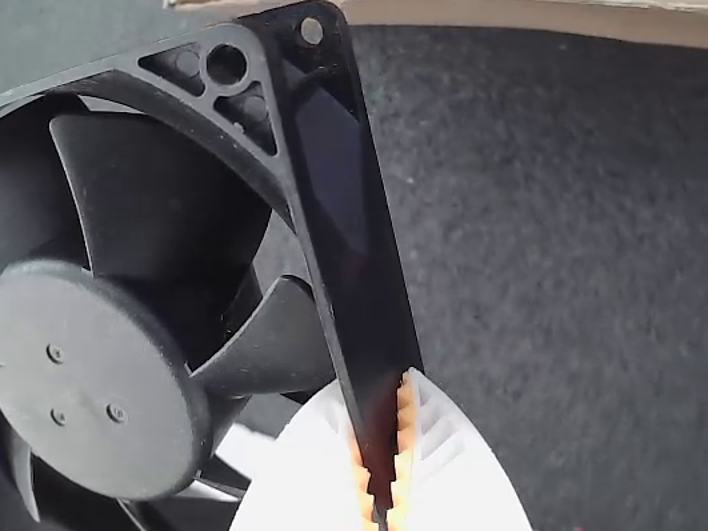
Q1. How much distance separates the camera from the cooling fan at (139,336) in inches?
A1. ~5.2 inches

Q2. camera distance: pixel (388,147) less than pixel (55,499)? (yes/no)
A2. no

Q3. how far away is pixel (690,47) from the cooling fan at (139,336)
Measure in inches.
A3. ~7.5 inches

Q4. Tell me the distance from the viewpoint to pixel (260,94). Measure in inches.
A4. ~4.1 inches

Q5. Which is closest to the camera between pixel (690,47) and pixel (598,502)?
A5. pixel (690,47)

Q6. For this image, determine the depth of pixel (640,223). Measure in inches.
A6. ~9.2 inches

